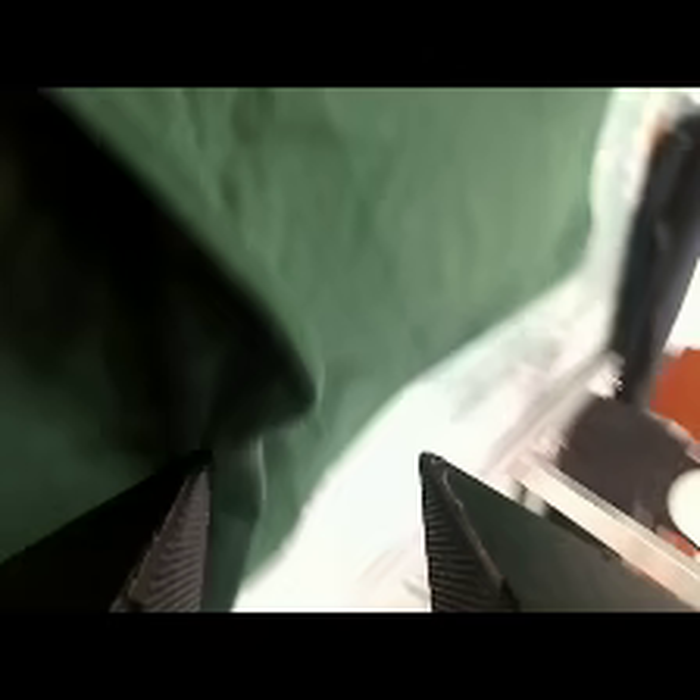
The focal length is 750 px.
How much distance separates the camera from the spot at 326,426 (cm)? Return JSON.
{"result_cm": 30.9}
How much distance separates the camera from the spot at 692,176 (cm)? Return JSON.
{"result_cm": 61.6}
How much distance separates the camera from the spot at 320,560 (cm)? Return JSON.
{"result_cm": 34.8}
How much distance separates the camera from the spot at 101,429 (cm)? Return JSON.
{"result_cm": 20.5}
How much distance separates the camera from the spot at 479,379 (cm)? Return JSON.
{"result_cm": 44.1}
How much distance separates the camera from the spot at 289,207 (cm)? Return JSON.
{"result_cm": 24.3}
